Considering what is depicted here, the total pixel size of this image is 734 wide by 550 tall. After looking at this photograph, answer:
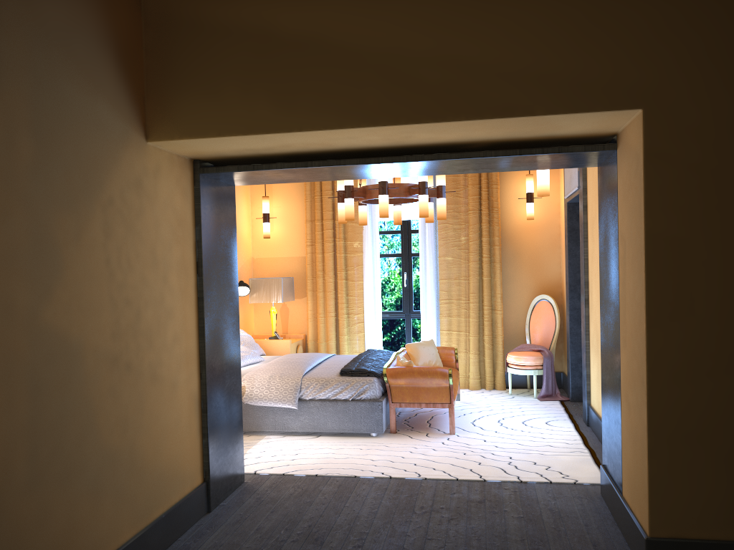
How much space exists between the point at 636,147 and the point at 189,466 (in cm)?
302

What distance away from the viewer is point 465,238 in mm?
7696

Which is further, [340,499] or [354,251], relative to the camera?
[354,251]

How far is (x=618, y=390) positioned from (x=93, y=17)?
10.8ft

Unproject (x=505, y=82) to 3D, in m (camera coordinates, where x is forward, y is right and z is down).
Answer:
(3.04, 0.66, -0.99)

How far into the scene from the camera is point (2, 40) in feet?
7.73

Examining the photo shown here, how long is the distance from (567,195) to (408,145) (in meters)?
3.53

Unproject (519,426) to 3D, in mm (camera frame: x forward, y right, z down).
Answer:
(5868, 1406, 1276)

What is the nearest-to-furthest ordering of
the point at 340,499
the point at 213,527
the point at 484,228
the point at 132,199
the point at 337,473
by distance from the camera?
the point at 132,199
the point at 213,527
the point at 340,499
the point at 337,473
the point at 484,228

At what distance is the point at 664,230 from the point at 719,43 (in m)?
0.87

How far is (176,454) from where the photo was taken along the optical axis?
3.63m

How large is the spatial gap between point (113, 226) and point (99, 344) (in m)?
0.57

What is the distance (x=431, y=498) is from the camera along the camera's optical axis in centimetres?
412

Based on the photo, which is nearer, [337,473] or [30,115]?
[30,115]

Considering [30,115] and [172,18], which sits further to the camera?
[172,18]

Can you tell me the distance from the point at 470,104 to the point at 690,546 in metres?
2.32

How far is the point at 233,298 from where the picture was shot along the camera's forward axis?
173 inches

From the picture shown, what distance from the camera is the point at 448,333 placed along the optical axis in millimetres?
7772

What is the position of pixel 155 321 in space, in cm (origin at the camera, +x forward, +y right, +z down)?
(342, -114, 18)

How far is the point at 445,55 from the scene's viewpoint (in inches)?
122

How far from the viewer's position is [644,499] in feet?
10.1

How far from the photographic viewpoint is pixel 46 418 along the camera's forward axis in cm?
255

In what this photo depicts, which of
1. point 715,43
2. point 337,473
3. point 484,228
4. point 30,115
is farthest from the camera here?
point 484,228
